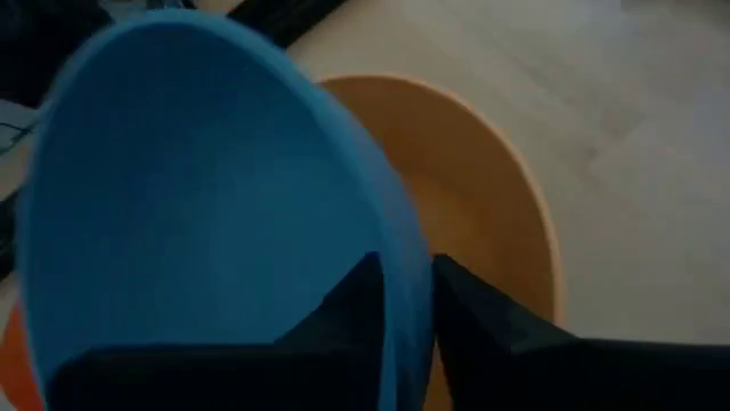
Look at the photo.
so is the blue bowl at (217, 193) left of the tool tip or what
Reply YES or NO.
YES.

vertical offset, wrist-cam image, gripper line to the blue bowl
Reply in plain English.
I'd say 0.9 centimetres up.

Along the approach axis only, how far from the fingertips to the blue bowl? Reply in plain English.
I'd say 4.4 centimetres.

